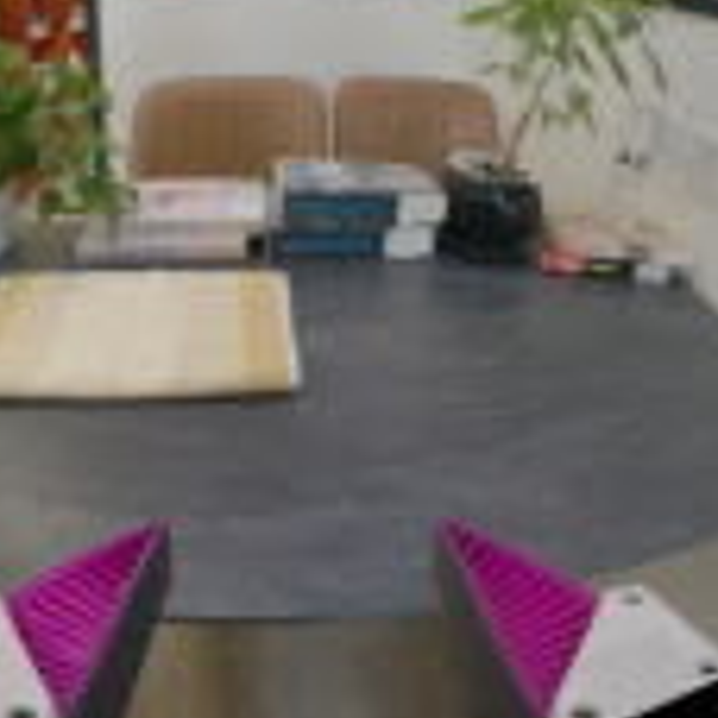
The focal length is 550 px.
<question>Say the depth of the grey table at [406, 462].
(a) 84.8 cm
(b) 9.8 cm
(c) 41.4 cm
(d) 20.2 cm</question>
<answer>c</answer>
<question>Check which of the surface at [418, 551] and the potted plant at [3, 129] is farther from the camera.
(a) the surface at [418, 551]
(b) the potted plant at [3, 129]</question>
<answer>b</answer>
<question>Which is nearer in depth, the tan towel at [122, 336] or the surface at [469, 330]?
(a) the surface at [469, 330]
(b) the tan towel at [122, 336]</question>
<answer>b</answer>
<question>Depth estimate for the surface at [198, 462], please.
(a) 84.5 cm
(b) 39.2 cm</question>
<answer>b</answer>
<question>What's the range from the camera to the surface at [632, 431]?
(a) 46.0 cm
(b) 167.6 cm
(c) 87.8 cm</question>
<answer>a</answer>
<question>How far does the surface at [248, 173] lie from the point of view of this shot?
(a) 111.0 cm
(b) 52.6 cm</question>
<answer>a</answer>
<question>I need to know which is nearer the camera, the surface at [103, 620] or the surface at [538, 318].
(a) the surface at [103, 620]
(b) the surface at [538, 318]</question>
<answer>a</answer>
